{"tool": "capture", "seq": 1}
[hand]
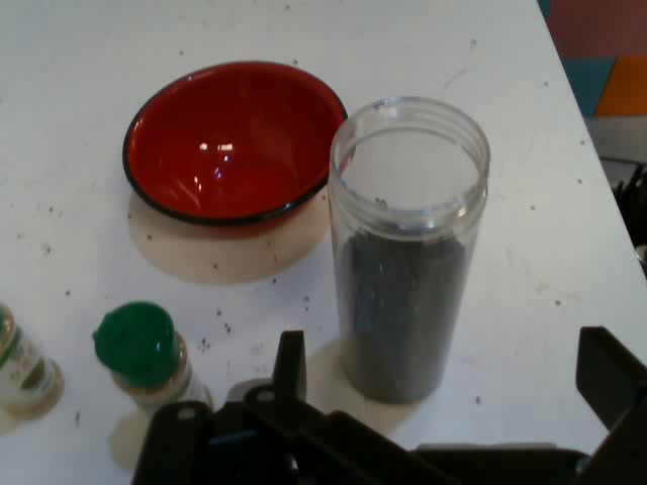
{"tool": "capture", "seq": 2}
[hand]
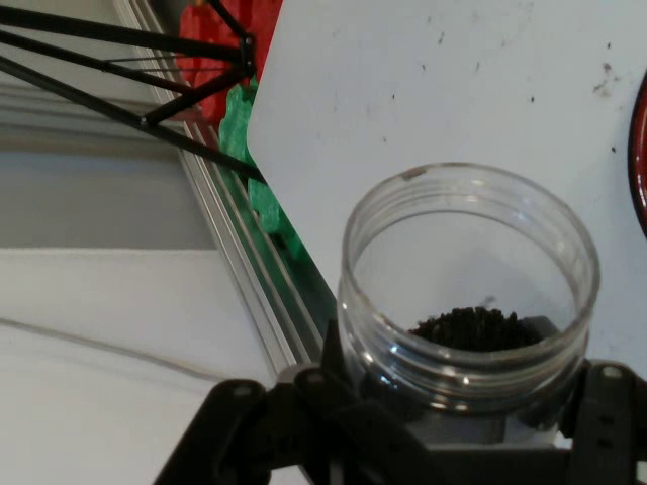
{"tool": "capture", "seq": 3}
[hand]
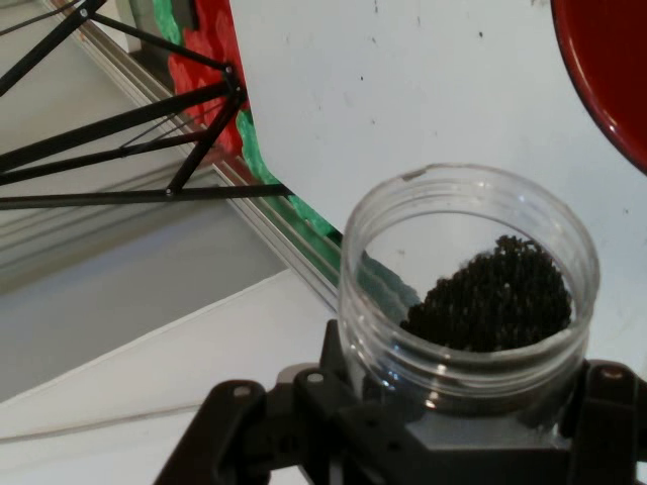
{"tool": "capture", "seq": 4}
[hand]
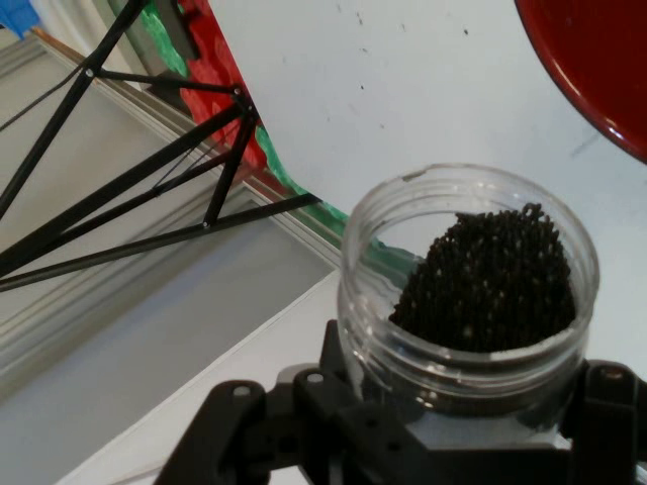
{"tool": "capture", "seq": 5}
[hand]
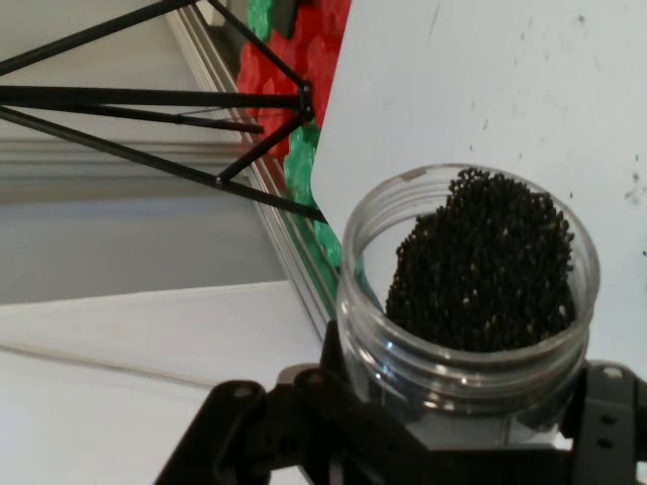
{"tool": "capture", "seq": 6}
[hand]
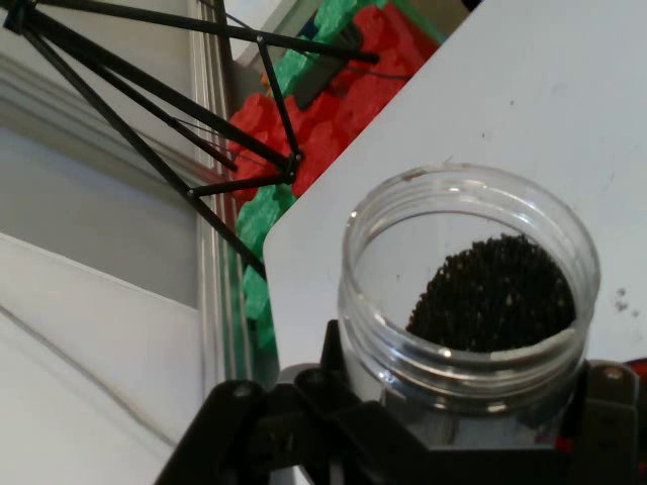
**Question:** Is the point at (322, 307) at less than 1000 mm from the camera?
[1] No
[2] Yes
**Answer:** 2

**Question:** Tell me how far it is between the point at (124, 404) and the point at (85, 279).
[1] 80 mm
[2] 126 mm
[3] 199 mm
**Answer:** 3

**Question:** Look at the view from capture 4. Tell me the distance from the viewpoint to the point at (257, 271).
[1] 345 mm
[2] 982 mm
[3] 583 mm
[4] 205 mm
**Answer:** 2

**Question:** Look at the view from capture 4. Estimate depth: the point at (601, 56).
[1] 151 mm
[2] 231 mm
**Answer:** 2

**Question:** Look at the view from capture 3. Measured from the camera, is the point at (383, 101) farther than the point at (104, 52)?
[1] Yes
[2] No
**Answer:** 2

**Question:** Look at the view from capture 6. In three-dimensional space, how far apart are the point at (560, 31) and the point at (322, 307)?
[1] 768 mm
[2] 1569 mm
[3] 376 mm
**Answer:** 3

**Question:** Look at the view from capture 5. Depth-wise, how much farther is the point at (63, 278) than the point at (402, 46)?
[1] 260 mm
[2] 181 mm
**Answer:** 1

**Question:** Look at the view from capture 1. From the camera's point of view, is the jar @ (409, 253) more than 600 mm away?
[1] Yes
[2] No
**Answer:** 2

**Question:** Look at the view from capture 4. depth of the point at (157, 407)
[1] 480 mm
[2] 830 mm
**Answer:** 2

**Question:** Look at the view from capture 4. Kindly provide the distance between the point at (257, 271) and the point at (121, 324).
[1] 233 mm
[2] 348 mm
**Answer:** 1

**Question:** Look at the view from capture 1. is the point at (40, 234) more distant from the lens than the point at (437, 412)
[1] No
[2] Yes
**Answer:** 2

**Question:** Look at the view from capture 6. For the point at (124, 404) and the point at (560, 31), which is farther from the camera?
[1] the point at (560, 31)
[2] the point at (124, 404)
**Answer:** 2

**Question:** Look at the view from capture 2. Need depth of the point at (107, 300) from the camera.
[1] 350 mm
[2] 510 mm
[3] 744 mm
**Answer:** 3

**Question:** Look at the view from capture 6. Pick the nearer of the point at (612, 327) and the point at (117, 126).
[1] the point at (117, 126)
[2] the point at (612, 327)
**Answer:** 2

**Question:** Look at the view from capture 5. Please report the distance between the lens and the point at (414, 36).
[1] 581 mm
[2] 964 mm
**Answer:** 1

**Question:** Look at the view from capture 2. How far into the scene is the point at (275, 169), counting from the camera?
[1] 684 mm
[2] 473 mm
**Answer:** 1

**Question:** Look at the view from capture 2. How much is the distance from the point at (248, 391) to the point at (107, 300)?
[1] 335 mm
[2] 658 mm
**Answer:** 2

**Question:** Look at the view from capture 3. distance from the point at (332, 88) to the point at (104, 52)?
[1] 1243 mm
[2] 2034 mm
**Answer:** 1

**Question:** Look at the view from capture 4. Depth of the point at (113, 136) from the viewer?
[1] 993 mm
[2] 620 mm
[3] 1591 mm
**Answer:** 3

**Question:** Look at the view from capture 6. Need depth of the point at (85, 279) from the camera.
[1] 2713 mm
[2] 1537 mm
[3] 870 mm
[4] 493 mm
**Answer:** 3

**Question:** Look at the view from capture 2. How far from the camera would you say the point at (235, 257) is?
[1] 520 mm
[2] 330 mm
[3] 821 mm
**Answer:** 3

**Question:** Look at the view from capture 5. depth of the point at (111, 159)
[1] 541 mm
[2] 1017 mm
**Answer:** 2

